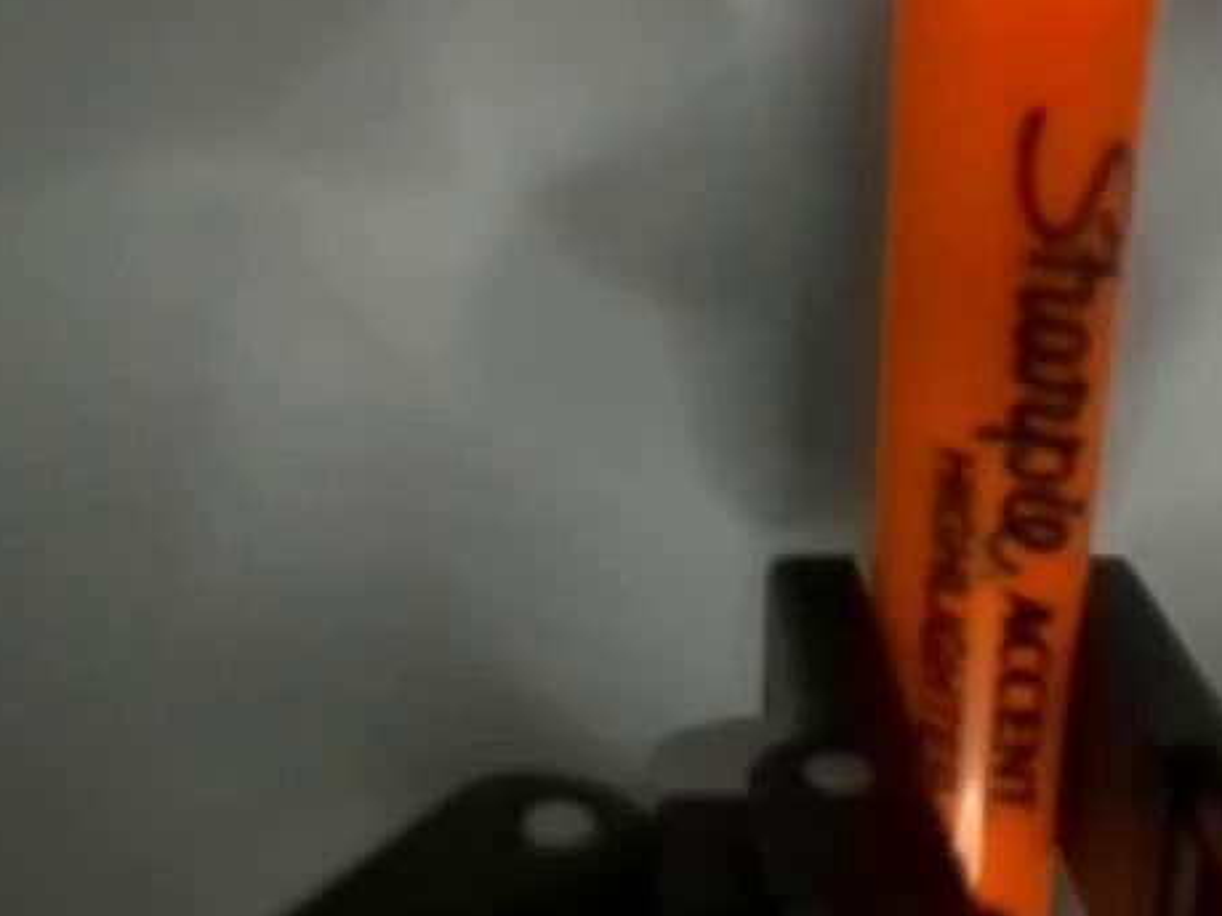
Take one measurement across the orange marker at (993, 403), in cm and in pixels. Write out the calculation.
Real size ≈ 1.6 cm
Opposite edges: (883, 394), (1106, 413)
Apparent size = sqrt((1106 - 883)^2 + (413 - 394)^2) = 224 px
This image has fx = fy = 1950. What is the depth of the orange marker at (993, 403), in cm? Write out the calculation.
Distance from the camera = focal length * real size / apparent size = 1950 * 1.6 / 224 = 13.9 cm
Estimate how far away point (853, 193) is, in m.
0.176
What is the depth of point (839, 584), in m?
0.161
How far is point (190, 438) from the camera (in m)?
0.161
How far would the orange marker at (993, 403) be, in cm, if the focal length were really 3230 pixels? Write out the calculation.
Distance from the camera = focal length * real size / apparent size = 3230 * 1.6 / 224 = 23.1 cm
